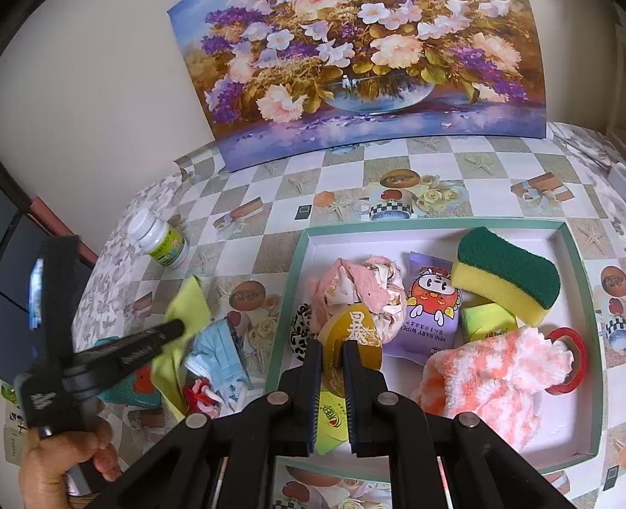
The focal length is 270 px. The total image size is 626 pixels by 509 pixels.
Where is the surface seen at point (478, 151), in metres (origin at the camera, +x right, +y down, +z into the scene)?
(0.238, -0.158, 0.313)

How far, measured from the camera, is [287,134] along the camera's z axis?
0.43m

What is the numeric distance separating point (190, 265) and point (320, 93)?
343 mm

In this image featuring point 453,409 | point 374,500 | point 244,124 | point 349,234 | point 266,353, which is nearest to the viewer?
point 453,409

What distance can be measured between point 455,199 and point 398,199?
2.84 inches

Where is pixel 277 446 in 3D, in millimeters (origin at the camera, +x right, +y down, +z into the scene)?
(-11, 56, 62)

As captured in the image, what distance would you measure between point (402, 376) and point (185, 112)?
66.9 centimetres

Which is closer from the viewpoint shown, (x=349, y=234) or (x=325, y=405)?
(x=325, y=405)

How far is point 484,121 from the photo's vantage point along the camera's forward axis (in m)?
0.32

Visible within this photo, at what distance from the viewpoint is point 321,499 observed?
0.509 ft

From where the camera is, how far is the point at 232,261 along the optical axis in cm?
35.5

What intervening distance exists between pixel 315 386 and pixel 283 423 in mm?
19

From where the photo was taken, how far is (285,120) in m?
0.41

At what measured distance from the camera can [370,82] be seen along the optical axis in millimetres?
337

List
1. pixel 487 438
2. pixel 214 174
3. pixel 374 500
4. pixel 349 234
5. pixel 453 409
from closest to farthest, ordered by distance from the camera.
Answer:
pixel 487 438
pixel 453 409
pixel 374 500
pixel 349 234
pixel 214 174

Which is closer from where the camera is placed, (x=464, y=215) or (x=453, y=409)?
(x=453, y=409)

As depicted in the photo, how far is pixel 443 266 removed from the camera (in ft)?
0.72

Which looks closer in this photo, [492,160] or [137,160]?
[492,160]

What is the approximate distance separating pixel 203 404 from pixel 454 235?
31.5 centimetres

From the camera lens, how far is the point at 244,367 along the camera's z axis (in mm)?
259

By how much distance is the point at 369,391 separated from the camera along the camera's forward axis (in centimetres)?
8.0

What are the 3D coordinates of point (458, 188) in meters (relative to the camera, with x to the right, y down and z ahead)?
(0.180, -0.085, 0.288)

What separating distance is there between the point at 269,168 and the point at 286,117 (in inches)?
3.92
